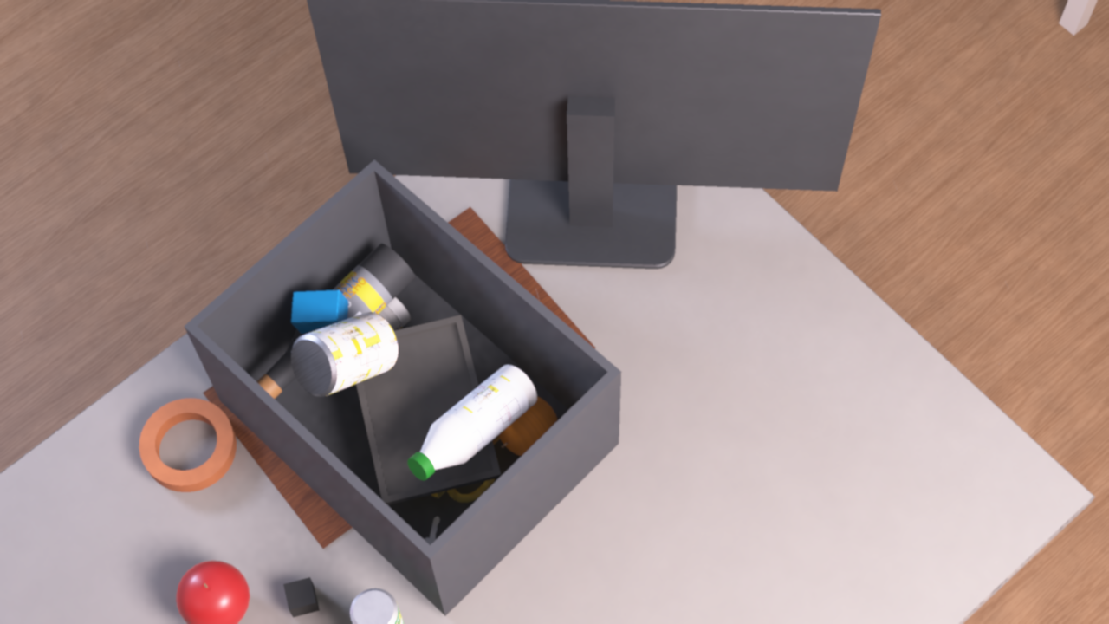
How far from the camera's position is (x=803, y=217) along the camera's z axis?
9.894 ft

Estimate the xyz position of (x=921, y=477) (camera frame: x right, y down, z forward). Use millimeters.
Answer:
(445, 201, 2175)

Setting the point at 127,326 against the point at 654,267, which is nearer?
the point at 654,267

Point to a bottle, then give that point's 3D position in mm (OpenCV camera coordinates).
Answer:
(474, 421), at (-90, 124, 2019)

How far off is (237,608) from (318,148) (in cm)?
120.4

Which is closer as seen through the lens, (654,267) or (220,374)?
(220,374)

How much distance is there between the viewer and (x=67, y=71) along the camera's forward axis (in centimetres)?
317.2

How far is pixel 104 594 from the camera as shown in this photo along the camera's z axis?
2132 millimetres

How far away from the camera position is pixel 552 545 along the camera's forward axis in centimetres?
214.7

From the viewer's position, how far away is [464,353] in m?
2.148

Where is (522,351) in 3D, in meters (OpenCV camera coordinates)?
(-0.039, 0.048, 2.189)

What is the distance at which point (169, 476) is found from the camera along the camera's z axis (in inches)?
85.35

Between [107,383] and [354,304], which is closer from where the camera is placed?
[354,304]

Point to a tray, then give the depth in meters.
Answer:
[418,404], 2.134 meters

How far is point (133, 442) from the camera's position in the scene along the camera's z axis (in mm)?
2216

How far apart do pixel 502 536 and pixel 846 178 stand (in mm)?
1223

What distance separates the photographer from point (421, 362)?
215.3 centimetres

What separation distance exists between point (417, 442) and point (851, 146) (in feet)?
4.097

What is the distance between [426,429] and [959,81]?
1428mm
